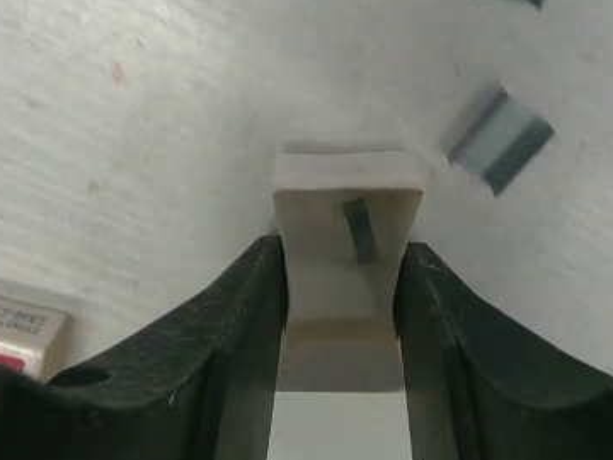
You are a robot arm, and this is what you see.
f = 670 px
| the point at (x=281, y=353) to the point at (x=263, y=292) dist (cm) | 4.1 |
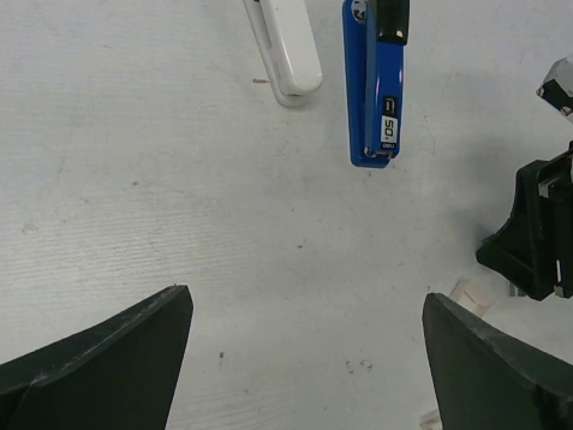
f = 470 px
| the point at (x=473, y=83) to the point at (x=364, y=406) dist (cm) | 30.2 |
